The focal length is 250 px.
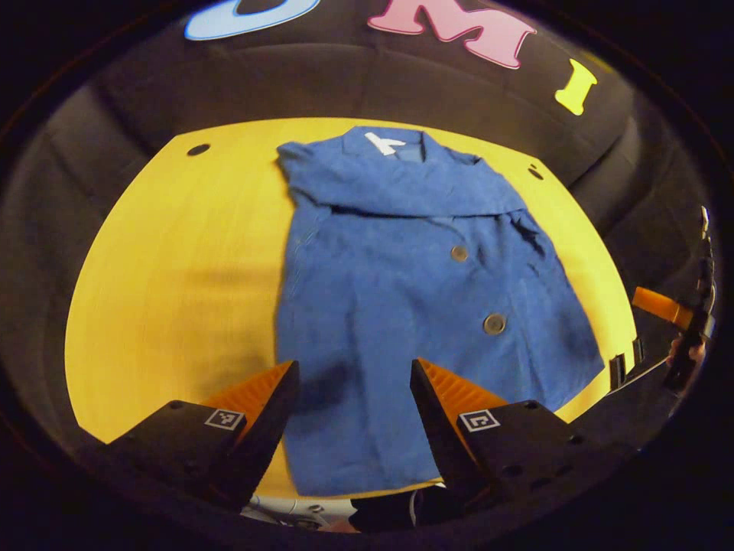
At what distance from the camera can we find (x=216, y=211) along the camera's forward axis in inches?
11.31

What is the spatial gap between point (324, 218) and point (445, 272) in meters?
0.161

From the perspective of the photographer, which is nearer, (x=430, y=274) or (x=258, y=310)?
(x=258, y=310)

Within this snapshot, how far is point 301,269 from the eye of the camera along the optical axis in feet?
0.806

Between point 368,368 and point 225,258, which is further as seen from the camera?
point 225,258

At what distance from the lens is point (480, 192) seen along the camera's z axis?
352 mm

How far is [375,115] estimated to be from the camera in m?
0.500

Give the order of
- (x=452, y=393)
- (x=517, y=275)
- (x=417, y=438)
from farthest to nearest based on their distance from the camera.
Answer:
(x=517, y=275), (x=417, y=438), (x=452, y=393)

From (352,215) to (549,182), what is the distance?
61.6 cm

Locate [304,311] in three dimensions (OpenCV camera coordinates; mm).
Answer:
(-59, 39, 223)

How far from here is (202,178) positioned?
32.7 centimetres

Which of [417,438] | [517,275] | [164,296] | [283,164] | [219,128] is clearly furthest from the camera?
[219,128]

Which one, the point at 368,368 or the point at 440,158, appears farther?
the point at 440,158

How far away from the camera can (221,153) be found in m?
0.374

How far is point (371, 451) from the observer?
6.28 inches

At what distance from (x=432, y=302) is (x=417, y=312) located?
0.068ft

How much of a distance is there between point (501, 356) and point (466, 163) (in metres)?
0.418

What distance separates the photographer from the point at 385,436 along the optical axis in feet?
0.554

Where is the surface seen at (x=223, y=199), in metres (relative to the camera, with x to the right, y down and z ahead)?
(-0.210, -0.130, 0.302)

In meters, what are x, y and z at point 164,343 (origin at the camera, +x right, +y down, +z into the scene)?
(-0.211, 0.081, 0.182)

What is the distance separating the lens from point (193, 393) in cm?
16.3

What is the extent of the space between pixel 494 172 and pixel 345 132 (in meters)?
0.330

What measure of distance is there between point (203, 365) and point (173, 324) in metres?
0.065
